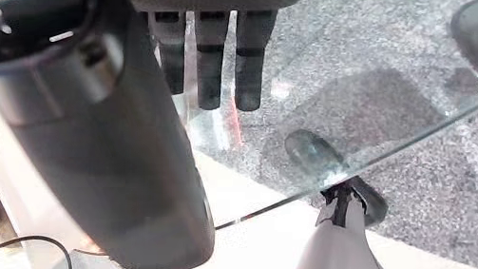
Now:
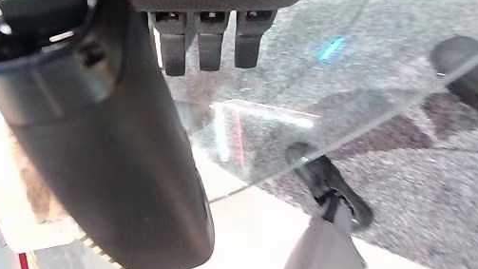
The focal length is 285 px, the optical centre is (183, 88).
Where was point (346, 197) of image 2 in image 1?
[356, 189]
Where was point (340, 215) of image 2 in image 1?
[352, 214]
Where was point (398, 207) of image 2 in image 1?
[414, 196]
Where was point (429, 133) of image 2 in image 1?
[447, 113]
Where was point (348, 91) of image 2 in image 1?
[353, 70]
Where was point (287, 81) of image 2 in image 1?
[283, 62]
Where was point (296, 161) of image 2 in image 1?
[297, 151]
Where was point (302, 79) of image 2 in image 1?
[300, 59]
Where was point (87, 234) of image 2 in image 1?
on the gripper
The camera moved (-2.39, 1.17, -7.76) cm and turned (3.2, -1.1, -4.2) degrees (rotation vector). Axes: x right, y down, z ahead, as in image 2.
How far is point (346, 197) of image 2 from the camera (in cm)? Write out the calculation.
Match in image 1: (356, 189)
Lens distortion: small
Without the rotation = (356, 189) rotated by (-3.2, 1.1, 4.2) degrees = (359, 222)
Shift in y = 222 - 197 = 25 px
Pixels from centre = 222 - 88 = 134 px
Depth = (focal length · move down - pixels from centre · move ahead) / shift = (285 · 1.17 - 134 · (-7.76)) / 25 = (333.45 - (-1039.84)) / 25 = 1373.29 / 25 = 54.9 cm
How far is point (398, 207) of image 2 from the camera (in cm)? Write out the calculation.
Match in image 1: (414, 196)
Lens distortion: small
Without the rotation = (414, 196) rotated by (-3.2, 1.1, 4.2) degrees = (420, 234)
Shift in y = 234 - 207 = 27 px
Pixels from centre = 234 - 88 = 146 px
Depth = (focal length · move down - pixels from centre · move ahead) / shift = (285 · 1.17 - 146 · (-7.76)) / 27 = (333.45 - (-1132.96)) / 27 = 1466.41 / 27 = 54.3 cm
